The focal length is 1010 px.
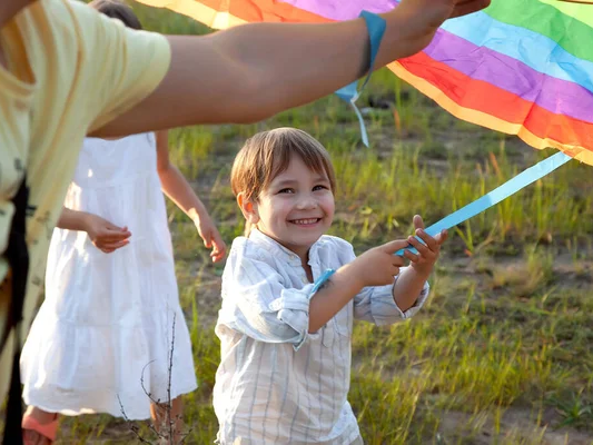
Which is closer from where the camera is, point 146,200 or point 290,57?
point 290,57

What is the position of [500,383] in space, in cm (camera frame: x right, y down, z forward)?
(73, 58, 360)

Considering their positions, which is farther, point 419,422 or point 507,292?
point 507,292

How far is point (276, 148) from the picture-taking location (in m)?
2.51

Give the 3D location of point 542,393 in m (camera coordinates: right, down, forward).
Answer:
(0.90, 0.62, 3.67)

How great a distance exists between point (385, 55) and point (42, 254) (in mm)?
660

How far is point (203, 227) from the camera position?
130 inches

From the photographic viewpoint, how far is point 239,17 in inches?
98.3

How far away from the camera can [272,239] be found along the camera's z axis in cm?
251

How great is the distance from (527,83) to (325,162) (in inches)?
22.2

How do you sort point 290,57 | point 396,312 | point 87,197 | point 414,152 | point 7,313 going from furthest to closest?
point 414,152 > point 87,197 > point 396,312 > point 290,57 > point 7,313

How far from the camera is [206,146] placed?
5.99 meters

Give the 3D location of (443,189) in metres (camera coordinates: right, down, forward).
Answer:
(0.75, -0.17, 5.13)

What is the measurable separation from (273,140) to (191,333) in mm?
1490

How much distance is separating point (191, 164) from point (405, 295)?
3512 millimetres

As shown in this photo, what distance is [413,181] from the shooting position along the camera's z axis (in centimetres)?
528

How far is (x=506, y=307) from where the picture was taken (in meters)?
4.35

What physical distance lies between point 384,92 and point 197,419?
153 inches

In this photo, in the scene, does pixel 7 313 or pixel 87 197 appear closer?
pixel 7 313

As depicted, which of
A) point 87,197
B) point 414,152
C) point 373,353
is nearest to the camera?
point 87,197

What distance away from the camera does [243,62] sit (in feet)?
5.07

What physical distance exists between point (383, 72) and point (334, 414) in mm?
4879

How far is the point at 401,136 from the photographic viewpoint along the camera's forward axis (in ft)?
20.6
